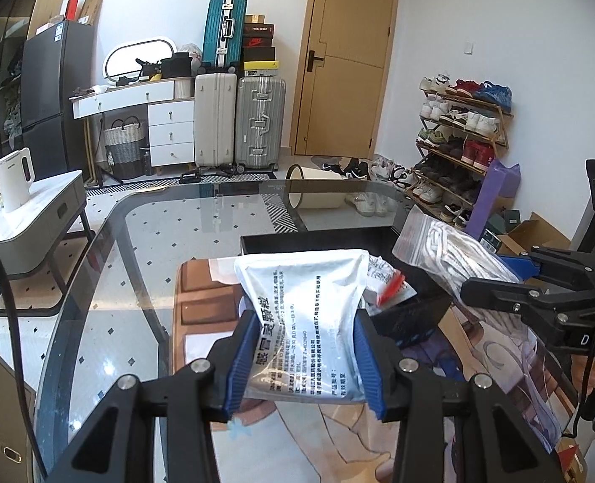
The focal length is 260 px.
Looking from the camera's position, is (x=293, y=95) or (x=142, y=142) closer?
(x=142, y=142)

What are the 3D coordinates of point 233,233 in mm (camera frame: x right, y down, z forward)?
(-98, -13, 388)

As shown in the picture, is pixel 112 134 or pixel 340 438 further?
pixel 112 134

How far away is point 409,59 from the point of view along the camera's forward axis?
1.816 m

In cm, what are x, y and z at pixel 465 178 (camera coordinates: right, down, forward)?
(113.3, -44.1, 144.9)

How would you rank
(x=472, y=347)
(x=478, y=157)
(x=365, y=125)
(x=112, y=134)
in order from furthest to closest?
(x=365, y=125) → (x=112, y=134) → (x=478, y=157) → (x=472, y=347)

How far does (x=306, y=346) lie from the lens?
112 mm

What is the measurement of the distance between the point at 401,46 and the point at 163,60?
6.946 feet

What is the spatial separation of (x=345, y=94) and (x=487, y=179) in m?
1.625

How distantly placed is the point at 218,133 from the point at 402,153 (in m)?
1.656

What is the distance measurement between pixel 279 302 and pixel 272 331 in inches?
0.57

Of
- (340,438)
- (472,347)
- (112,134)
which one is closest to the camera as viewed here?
(340,438)

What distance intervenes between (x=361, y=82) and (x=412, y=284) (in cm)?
255.0

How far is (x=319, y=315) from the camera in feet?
0.386

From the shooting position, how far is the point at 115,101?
127.8 centimetres

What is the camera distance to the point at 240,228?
0.403m

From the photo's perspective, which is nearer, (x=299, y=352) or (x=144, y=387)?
(x=144, y=387)

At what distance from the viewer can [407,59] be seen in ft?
6.011

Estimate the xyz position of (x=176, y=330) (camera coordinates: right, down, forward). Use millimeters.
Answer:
(-119, 86, 222)

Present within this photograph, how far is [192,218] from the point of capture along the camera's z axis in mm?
413

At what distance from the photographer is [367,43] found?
190.9 centimetres

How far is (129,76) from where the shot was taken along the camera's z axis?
1.339m

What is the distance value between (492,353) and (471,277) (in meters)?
0.181
